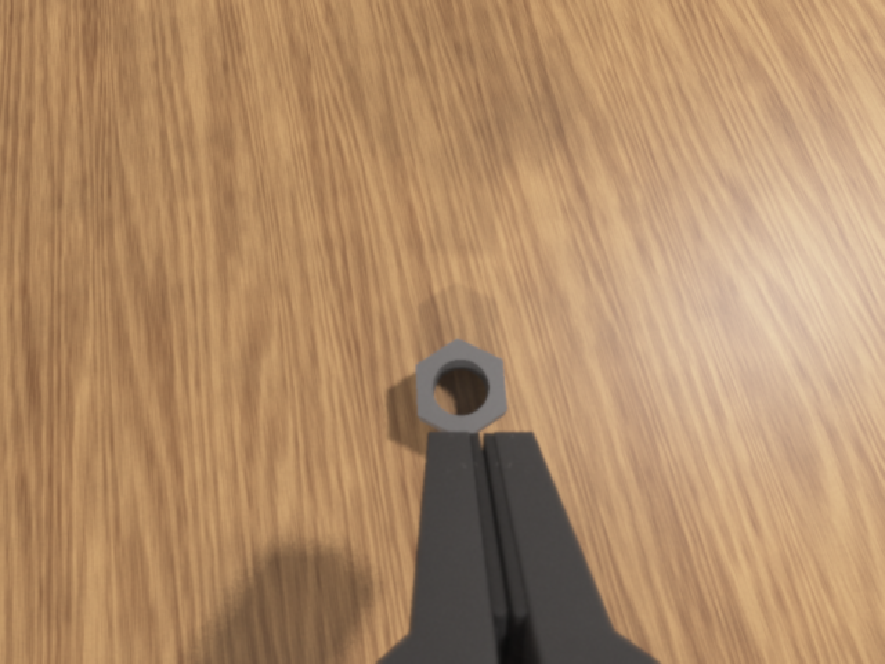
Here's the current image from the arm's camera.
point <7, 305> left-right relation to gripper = left
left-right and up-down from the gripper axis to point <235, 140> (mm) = left 81, then up 58
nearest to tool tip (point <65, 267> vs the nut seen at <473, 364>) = nut seen at <473, 364>
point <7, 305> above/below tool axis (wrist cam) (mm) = up 7
